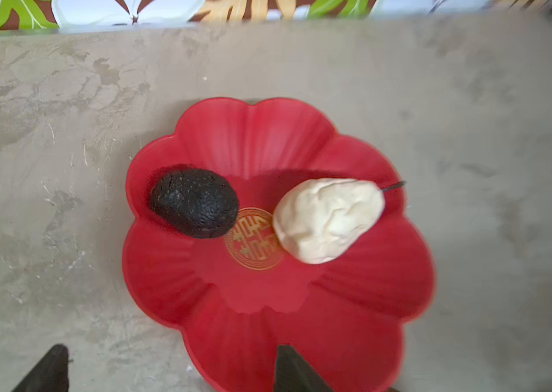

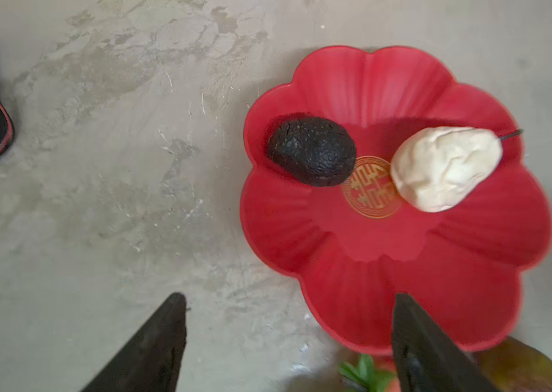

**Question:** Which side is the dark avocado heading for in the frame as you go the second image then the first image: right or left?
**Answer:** left

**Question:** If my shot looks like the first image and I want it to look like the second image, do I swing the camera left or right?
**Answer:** left

